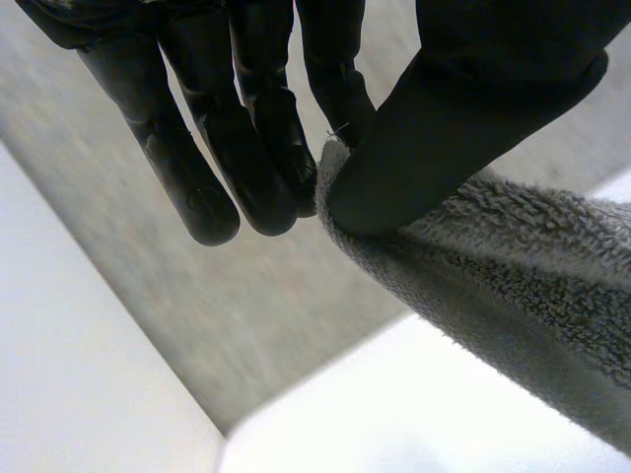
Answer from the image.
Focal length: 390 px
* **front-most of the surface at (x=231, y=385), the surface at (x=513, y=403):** surface at (x=513, y=403)
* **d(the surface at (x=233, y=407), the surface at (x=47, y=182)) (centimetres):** 50.5
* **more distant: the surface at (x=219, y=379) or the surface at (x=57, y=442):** surface at (x=219, y=379)
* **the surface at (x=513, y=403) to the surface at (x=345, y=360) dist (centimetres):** 33.9
